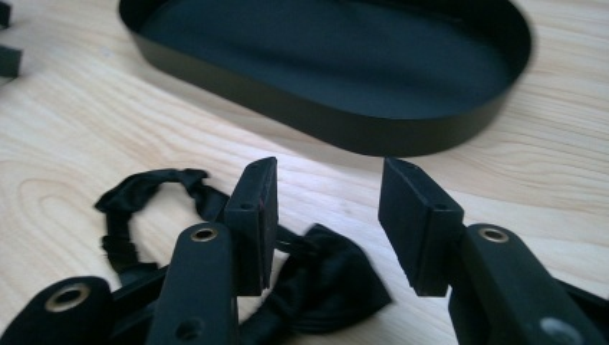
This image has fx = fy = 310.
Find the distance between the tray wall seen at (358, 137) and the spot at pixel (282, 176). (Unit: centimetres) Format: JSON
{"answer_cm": 4.5}

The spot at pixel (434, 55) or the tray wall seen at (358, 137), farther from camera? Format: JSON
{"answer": "spot at pixel (434, 55)"}

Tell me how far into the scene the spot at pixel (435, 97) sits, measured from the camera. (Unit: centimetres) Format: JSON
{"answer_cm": 19.0}

